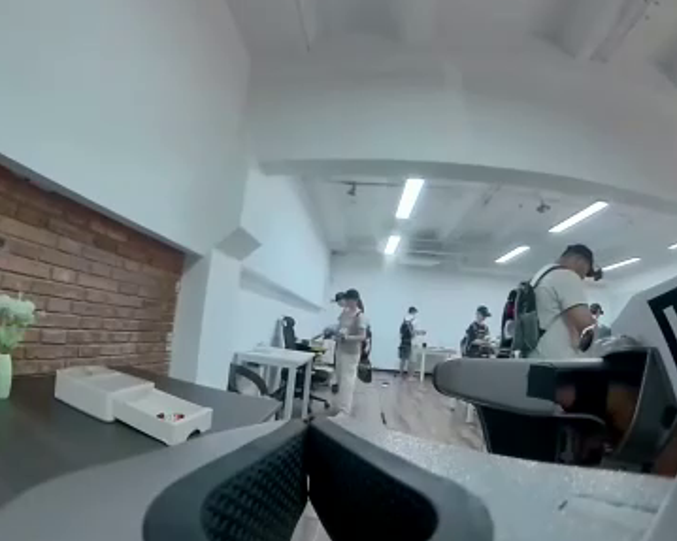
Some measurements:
Of the two, the spot at column 444, row 125 and the spot at column 117, row 255, the one nearest the camera is the spot at column 117, row 255.
Looking through the camera, the spot at column 508, row 264 is about 5.58m away.
In camera coordinates, the spot at column 462, row 376 has a depth of 0.18m.
The estimated depth of the spot at column 489, row 276 from the camera is 5.60m.
Seen from the camera, the spot at column 155, row 70 lies at a depth of 1.01m.
The camera is separated from the spot at column 321, row 315 by 5.86m.
